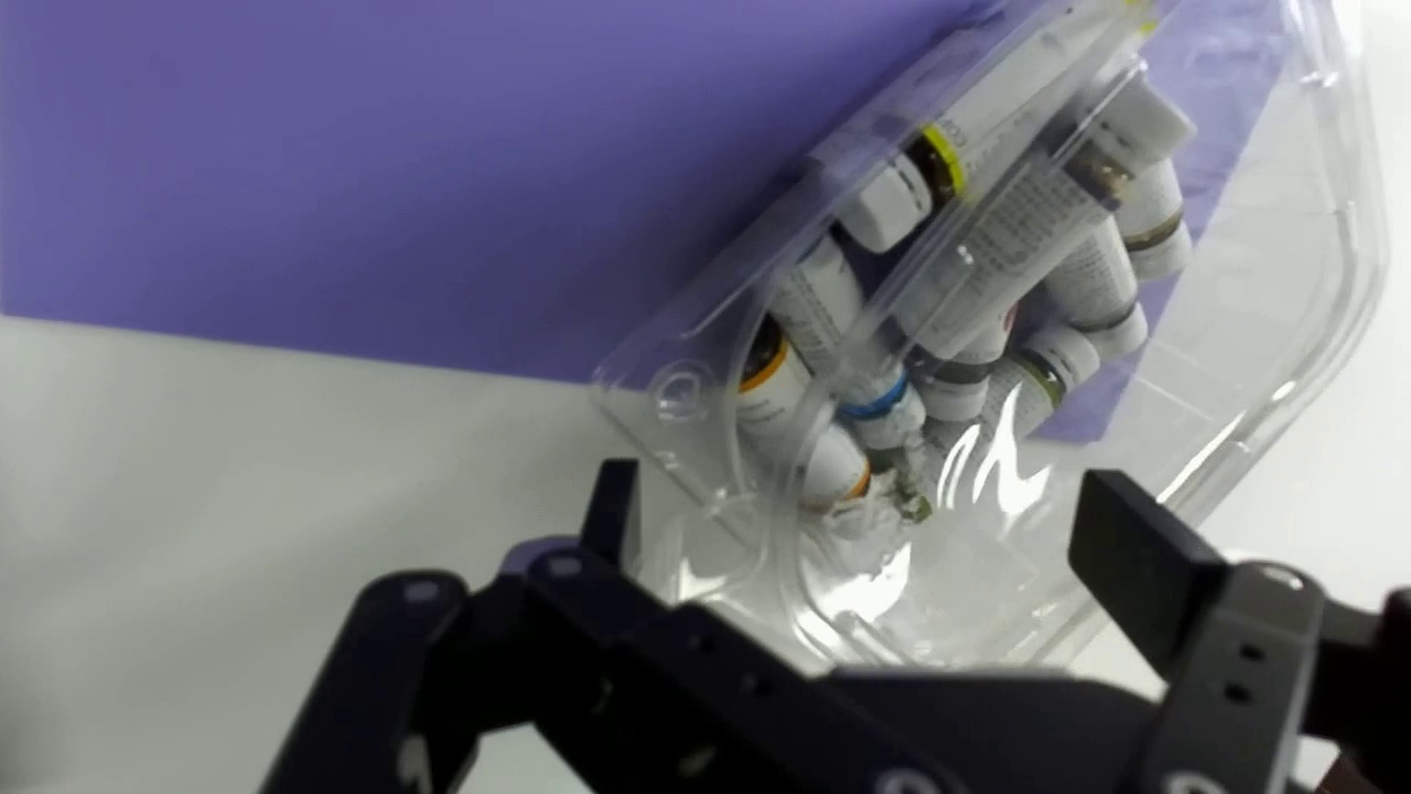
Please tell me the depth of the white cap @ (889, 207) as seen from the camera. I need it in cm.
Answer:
That's 17 centimetres.
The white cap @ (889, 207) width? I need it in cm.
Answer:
2 centimetres
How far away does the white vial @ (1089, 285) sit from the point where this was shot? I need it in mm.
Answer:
I'd say 240 millimetres.
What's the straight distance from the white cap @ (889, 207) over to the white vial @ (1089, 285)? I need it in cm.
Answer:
Just about 10 centimetres.
